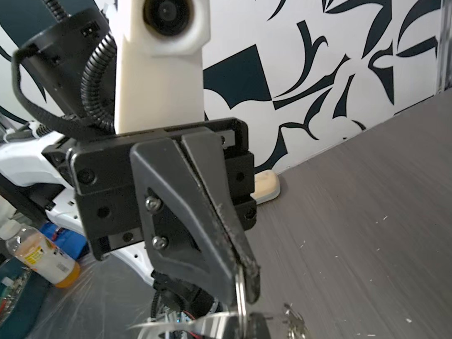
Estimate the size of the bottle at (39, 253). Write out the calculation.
Real size ≈ 20.1 cm
Edges: (2, 226), (75, 279)
Size in pixels = √((75 - 2)² + (279 - 226)²) = 90 px
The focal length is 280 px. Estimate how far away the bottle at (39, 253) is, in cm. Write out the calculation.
Depth = focal length × real size / size in pixels = 280 × 20.1 / 90 = 62.5 cm
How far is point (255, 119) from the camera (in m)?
0.72
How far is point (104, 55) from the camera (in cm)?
17.0
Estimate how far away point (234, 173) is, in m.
0.18
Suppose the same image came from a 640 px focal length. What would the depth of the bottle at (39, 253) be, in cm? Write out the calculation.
Depth = focal length × real size / size in pixels = 640 × 20.1 / 90 = 142.9 cm
